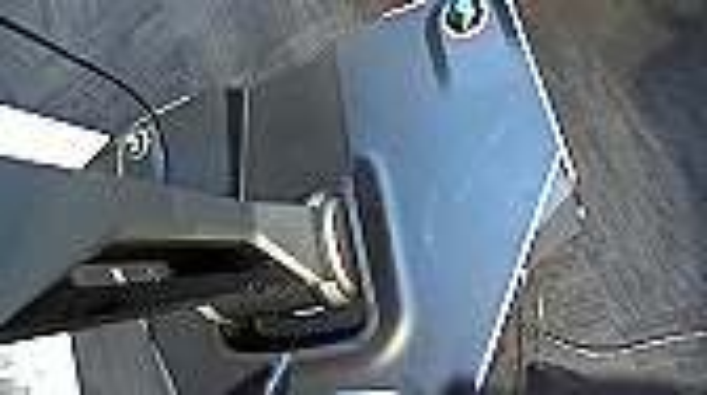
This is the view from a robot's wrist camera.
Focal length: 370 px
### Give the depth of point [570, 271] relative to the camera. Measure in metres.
0.557

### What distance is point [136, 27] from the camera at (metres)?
0.965

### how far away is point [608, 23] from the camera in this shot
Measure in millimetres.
600

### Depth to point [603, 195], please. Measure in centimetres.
55.9

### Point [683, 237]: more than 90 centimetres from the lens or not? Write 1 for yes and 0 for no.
0

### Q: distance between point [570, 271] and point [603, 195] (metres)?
0.127

